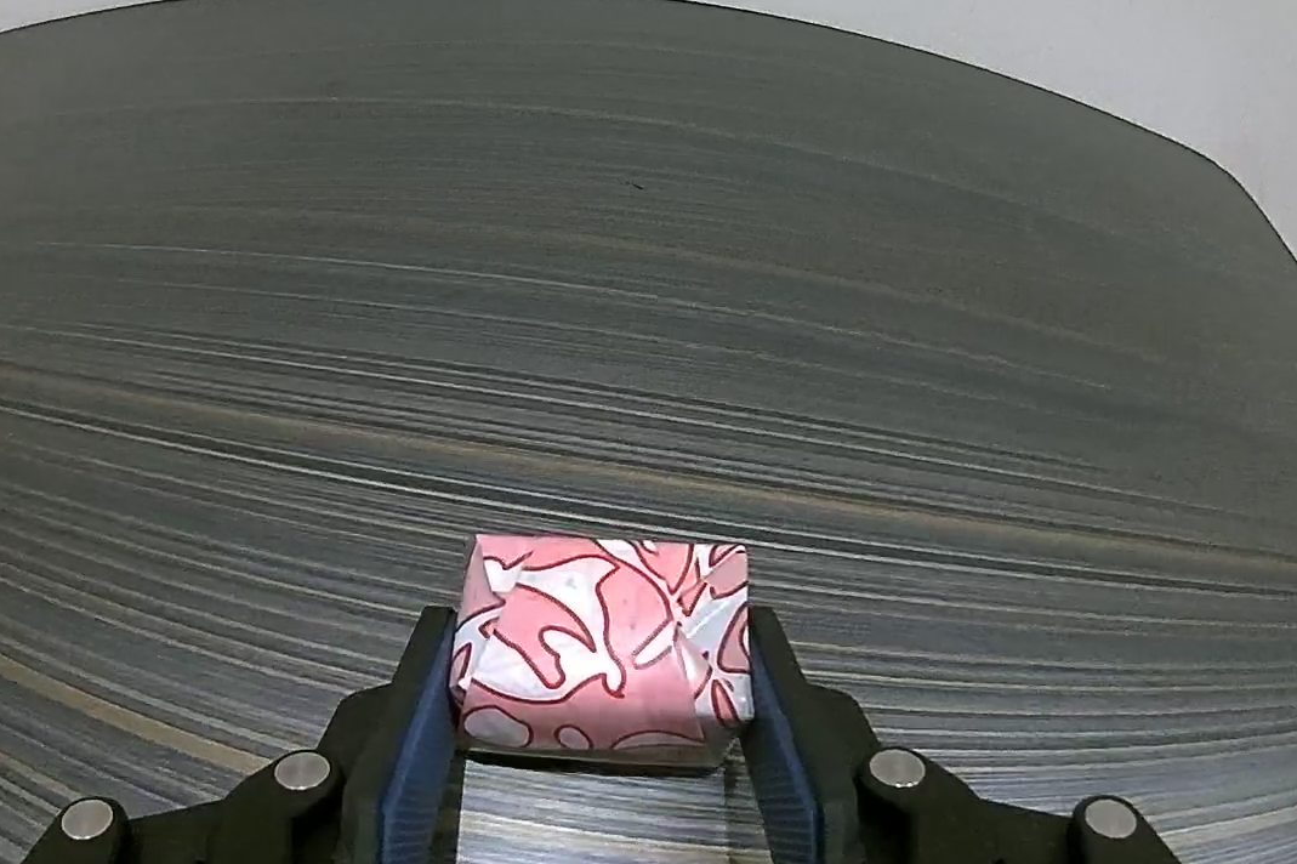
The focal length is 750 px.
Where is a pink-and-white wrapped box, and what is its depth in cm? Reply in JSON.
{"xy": [607, 651], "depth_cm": 10.3}
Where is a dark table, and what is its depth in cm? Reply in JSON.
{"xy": [601, 293], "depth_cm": 19.7}
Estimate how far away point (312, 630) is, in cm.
13.4
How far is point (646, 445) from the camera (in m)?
0.166
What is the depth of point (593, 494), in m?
0.158
